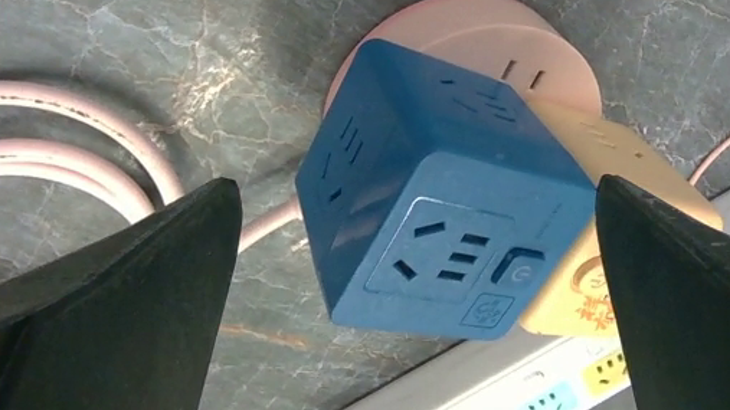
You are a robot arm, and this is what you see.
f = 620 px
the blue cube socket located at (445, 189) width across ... 3 inches.
